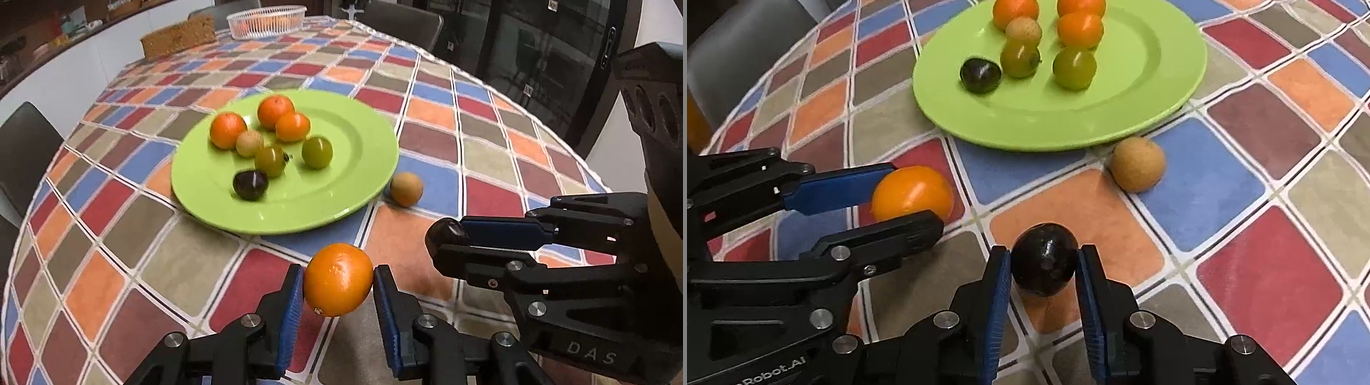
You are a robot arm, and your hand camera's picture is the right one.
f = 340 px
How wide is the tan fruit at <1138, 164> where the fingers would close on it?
about 0.028 metres
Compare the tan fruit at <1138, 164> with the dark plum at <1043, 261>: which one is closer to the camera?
the dark plum
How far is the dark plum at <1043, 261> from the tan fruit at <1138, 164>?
about 0.069 metres
